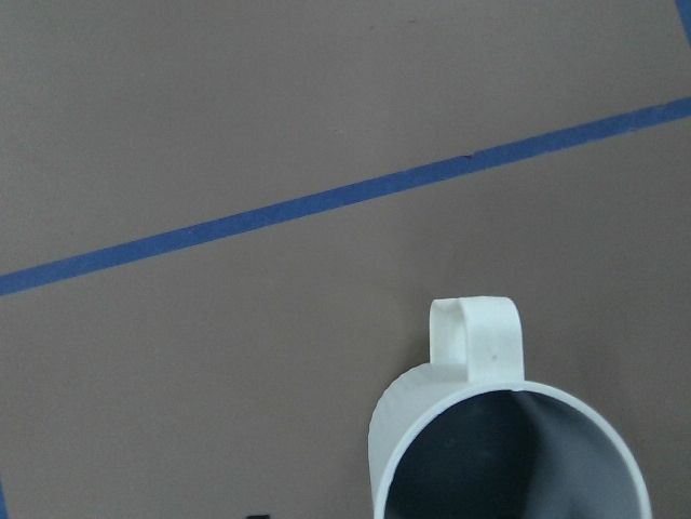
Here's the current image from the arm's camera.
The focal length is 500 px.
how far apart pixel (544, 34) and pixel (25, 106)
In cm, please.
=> 27.2 centimetres
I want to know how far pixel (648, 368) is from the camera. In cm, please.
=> 24.8 centimetres
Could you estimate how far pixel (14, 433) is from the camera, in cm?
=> 24.5 centimetres
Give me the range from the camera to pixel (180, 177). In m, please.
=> 0.256 metres
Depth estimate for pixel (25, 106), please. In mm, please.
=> 259 millimetres
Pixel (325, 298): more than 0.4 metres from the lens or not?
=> no
